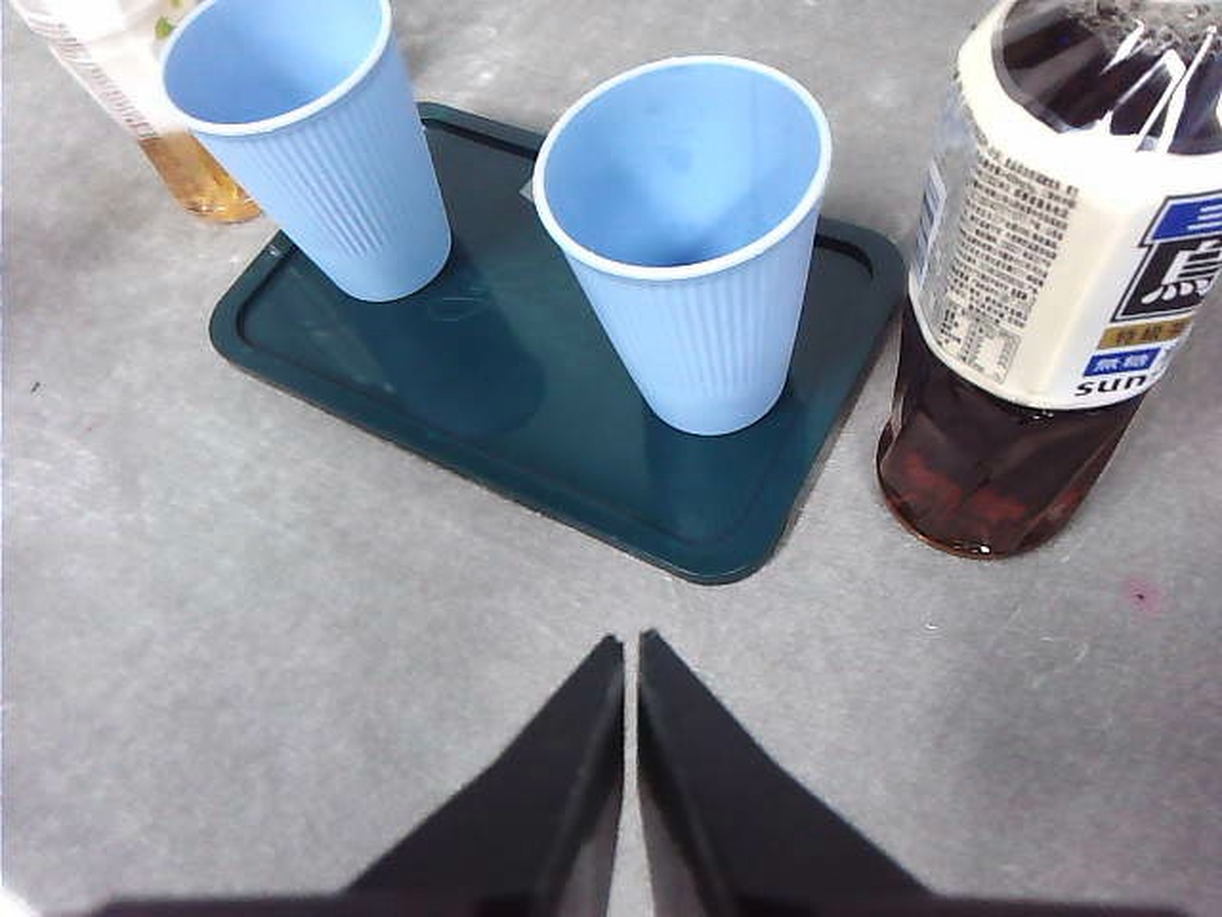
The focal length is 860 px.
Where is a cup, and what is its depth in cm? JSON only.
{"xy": [688, 230], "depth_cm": 30.2}
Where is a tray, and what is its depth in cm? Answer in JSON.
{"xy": [346, 335], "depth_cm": 36.4}
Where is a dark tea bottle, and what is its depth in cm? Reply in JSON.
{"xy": [1060, 268], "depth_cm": 16.2}
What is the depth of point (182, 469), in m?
0.351
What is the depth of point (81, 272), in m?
0.412
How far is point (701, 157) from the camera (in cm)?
28.0
